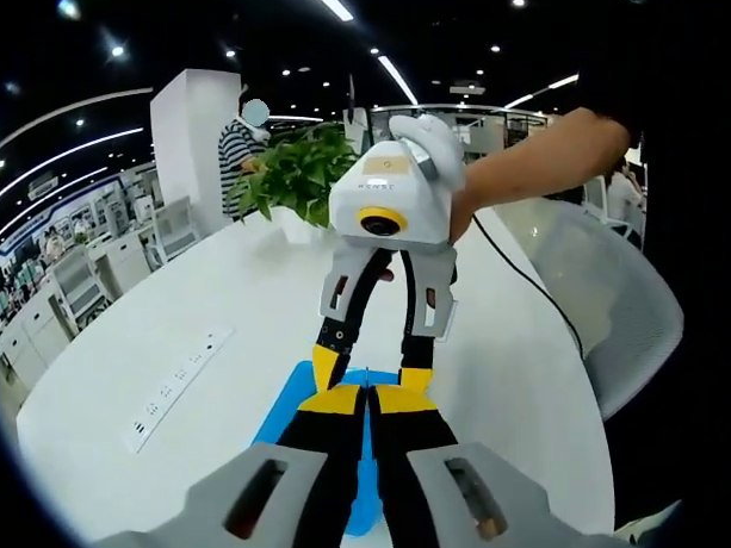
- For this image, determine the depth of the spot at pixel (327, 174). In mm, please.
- about 601 mm
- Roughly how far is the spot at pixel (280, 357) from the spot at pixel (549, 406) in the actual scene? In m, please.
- about 0.372 m
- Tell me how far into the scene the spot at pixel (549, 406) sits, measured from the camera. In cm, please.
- about 21.0 cm
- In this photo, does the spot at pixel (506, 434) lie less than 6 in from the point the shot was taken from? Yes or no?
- no
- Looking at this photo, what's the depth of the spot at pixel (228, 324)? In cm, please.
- about 42.0 cm
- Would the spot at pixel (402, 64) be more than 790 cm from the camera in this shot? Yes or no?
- no
